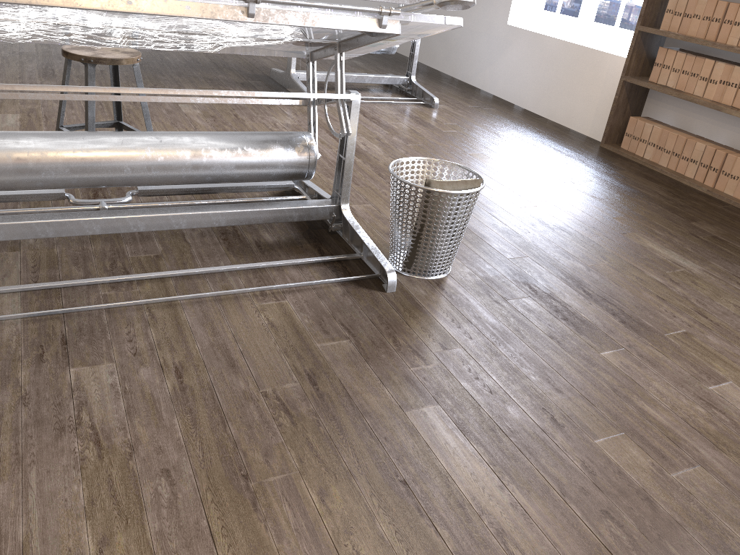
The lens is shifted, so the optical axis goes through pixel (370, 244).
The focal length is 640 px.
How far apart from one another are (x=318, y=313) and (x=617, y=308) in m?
1.12

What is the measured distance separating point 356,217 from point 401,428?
1.32 m

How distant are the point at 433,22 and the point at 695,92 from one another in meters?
2.69

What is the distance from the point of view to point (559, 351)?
2043 mm

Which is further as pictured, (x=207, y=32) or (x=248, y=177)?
(x=248, y=177)

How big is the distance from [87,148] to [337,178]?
0.91m

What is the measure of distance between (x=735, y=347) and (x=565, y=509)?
1151mm

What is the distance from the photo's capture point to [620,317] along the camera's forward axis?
230cm

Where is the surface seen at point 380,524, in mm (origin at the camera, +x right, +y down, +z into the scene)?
(22, 587, 1340)

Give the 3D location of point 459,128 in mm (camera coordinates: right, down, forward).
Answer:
(620, -805, 4447)

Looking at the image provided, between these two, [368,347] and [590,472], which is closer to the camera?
[590,472]

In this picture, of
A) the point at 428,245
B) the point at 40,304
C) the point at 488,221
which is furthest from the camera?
the point at 488,221

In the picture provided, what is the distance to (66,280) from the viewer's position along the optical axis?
6.51ft

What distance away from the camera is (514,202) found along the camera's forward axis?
3.24 m

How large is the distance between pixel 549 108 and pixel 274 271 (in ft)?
11.7

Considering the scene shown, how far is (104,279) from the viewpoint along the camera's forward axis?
6.62 feet

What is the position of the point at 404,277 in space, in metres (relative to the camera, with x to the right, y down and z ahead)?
(0.13, 0.12, 2.35)

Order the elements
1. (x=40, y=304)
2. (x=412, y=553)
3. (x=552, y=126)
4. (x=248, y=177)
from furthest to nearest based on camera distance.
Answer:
(x=552, y=126)
(x=248, y=177)
(x=40, y=304)
(x=412, y=553)

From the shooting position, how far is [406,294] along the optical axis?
2237 mm

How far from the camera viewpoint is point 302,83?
4.60 meters

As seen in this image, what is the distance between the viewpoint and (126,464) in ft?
4.57

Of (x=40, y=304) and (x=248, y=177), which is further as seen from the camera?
(x=248, y=177)

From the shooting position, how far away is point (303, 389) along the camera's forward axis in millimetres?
1697
